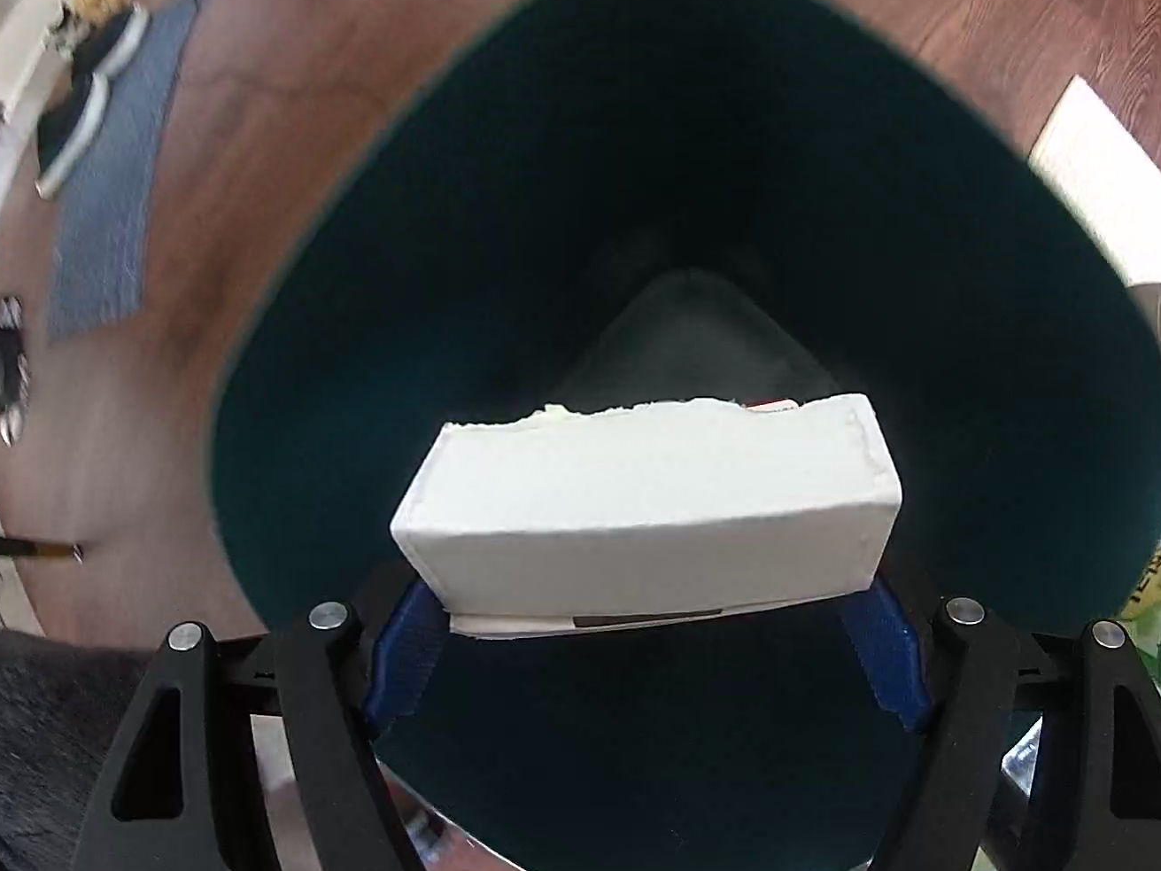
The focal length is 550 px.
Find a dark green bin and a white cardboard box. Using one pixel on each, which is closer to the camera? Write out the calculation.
Dark green bin: pixel (336, 255), depth ≈ 11.9 cm
White cardboard box: pixel (646, 503), depth ≈ 7.3 cm
Compare the depths: 7.3 < 11.9
Answer: white cardboard box
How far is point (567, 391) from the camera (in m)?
0.38
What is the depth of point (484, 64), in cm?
11.2
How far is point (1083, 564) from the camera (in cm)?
11.4
